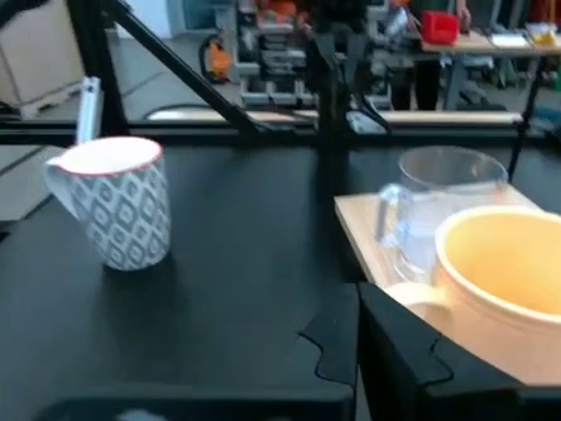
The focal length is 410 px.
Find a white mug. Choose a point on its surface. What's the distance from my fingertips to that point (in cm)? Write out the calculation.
Where the fingertips would meet: at (355, 301), depth ≈ 10.9 cm
White mug: at (114, 204), depth ≈ 34.0 cm
Forward = object depth − fingertip depth = 34.0 − 10.9 = 23.1 cm
Right of the fingertips ≈ -17.9 cm
Down from the fingertips ≈ -4.2 cm
Straight-line distance = √(forward² + right² + down²) = √(23.1² + (-17.9)² + (-4.2)²) = 29.5 cm
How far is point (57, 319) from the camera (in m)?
0.336
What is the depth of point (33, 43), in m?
3.379
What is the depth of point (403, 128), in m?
0.713
